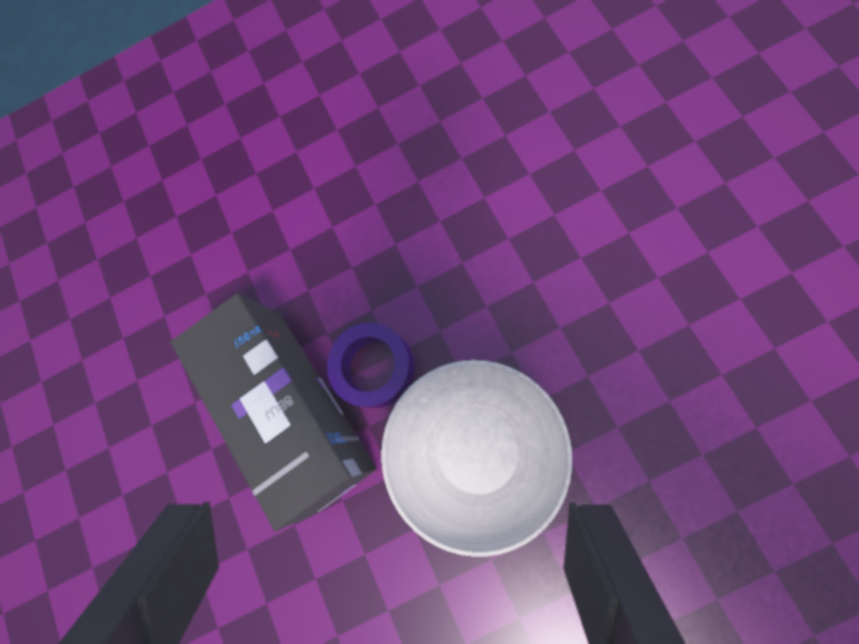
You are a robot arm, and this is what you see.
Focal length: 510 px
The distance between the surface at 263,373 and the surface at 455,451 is 114mm.
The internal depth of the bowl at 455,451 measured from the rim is 29mm.
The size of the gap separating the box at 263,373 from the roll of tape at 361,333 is 8mm.
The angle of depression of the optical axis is 75°.
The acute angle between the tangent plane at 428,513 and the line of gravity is 39°.
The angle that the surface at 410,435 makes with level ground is 48°.
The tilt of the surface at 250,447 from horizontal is 0°.
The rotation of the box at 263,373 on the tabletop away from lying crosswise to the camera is 55°.
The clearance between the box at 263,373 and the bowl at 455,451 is 11mm.
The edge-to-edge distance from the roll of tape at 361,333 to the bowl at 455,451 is 11mm.
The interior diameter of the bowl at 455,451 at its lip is 94mm.
